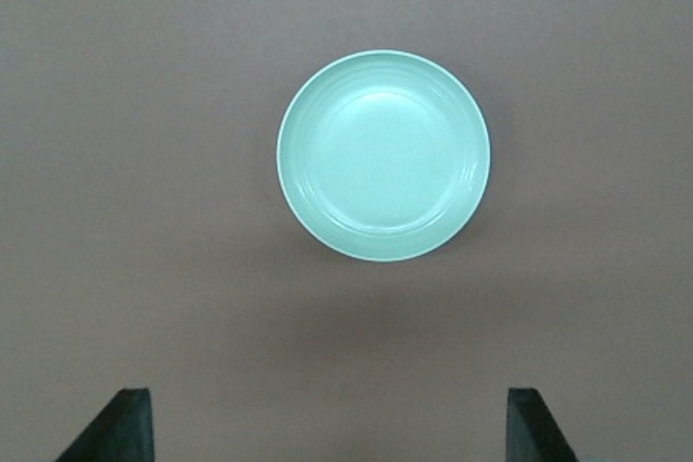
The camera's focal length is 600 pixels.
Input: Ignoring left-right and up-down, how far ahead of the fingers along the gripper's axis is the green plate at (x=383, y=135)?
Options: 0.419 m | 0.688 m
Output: 0.419 m
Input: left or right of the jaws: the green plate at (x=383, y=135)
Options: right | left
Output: right
